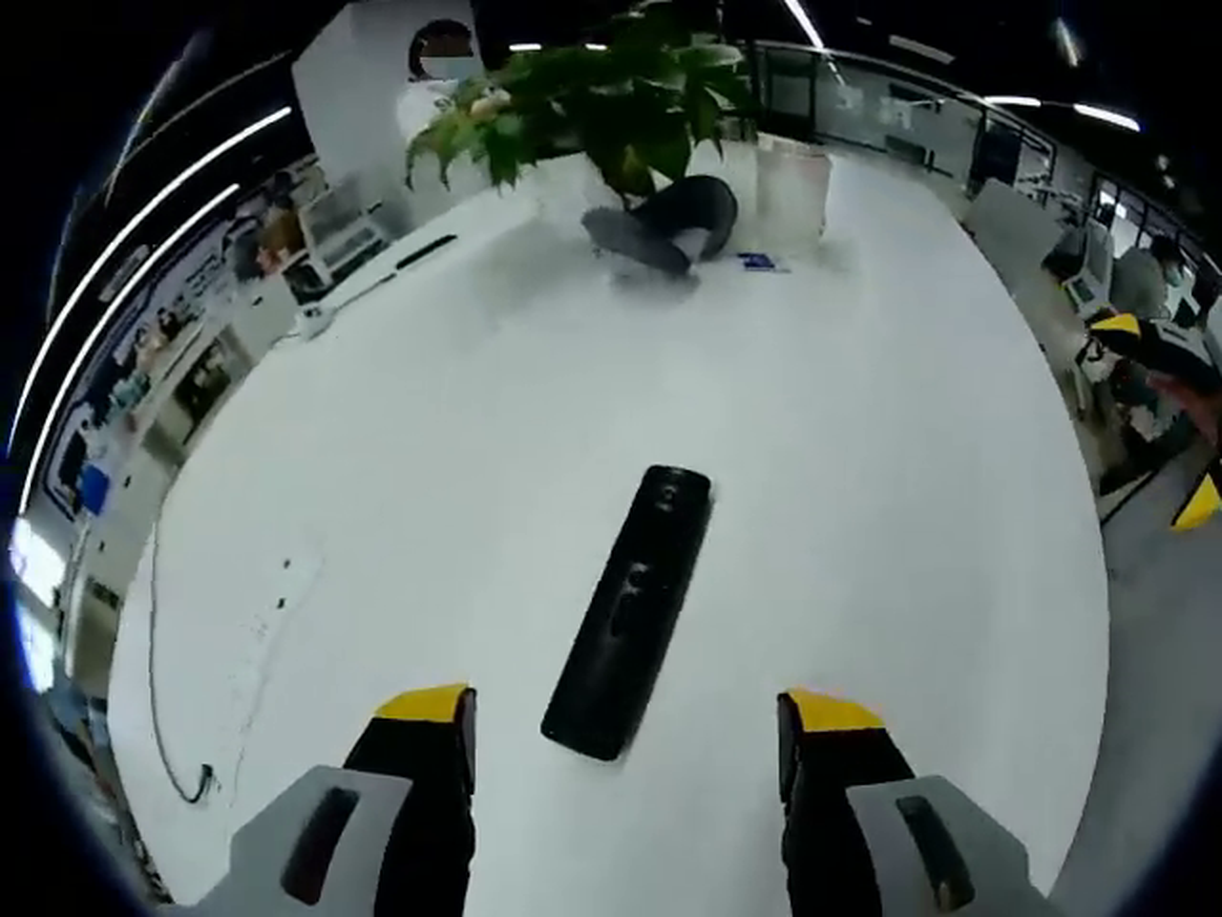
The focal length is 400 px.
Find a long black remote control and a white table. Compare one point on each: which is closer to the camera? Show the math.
Long black remote control: pixel (632, 610), depth ≈ 18.3 cm
White table: pixel (860, 497), depth ≈ 21.2 cm
Depths: 18.3 < 21.2
Closer to the camera: long black remote control
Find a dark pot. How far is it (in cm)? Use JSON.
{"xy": [669, 224], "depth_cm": 36.0}
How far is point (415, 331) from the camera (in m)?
0.38
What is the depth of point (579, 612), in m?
0.20
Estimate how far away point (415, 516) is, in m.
0.24
